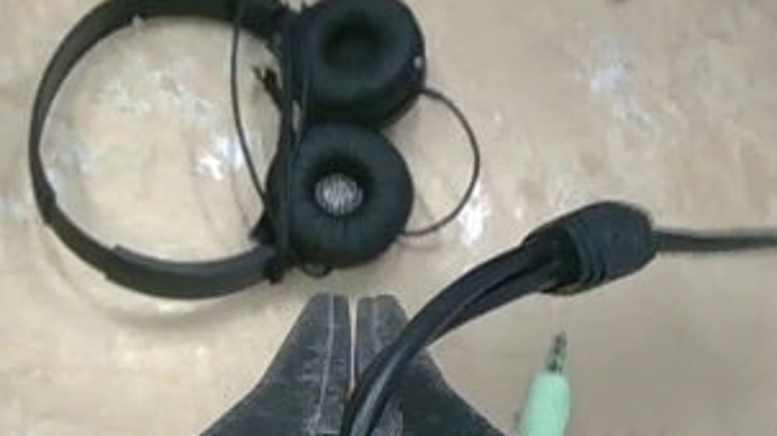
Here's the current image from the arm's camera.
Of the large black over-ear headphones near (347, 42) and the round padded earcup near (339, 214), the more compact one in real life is the round padded earcup.
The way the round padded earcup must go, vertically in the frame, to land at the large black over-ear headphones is up.
